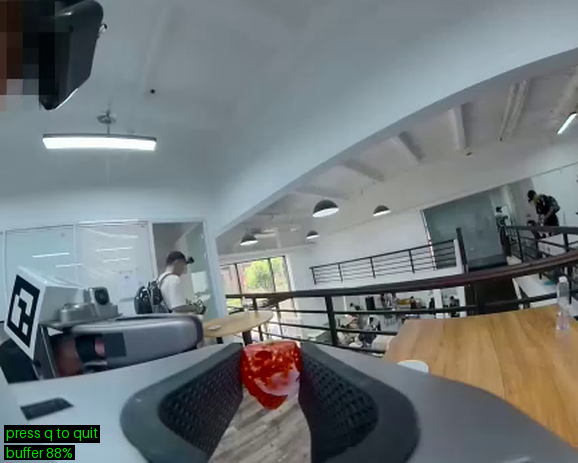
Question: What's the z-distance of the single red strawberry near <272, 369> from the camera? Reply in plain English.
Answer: Maybe 0.09 metres.

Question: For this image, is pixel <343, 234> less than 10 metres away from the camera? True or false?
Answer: True

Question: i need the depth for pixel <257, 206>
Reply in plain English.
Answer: It's roughly 1.96 metres from the lens.

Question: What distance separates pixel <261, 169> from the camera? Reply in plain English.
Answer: Roughly 1.84 metres from the viewpoint.

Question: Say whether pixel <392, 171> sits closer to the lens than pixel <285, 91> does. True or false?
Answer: False

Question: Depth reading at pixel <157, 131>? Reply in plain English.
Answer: About 1.86 metres.

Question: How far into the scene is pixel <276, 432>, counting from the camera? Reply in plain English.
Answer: That's 1.04 metres.

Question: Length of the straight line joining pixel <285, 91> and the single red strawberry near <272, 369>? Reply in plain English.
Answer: Approximately 1.95 metres.

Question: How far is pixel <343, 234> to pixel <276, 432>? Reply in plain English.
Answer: It comes to 5.01 metres.

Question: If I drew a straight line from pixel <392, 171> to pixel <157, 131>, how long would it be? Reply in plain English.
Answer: My estimate is 4.22 metres.

